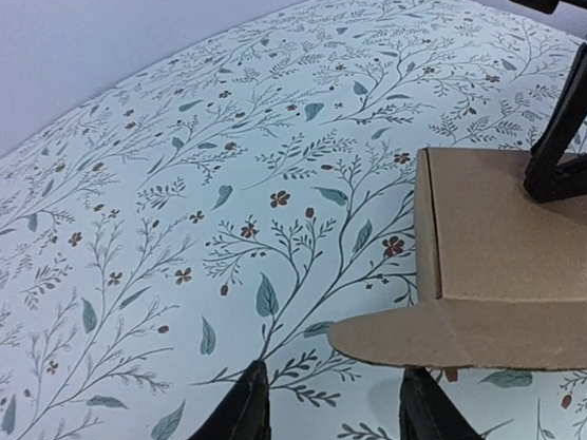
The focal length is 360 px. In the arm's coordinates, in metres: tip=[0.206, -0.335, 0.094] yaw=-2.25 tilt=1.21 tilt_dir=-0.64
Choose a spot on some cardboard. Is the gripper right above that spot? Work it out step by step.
Cardboard: pixel (533, 287)
Spot straight below the gripper: (353, 422)
Offset right in the image ~ 0.081 m
Offset up in the image ~ 0.037 m
Image right, in the arm's axes = (cos(yaw), sin(yaw)) = (cos(-2.25), sin(-2.25)) = (-0.628, -0.778)
Image up, in the arm's axes = (-sin(yaw), cos(yaw)) = (0.778, -0.628)
Move = offset right * image right + offset up * image up = 0.081 * (-0.628, -0.778) + 0.037 * (0.778, -0.628) = (-0.022, -0.086) m
Goal = tip + move = (0.206, -0.335) + (-0.022, -0.086) = (0.184, -0.421) m
Distance to move = sqrt((-0.022)**2 + (-0.086)**2) = 0.089 m
Lined up (within 0.02 m)? 0.089 >= 0.02, so no
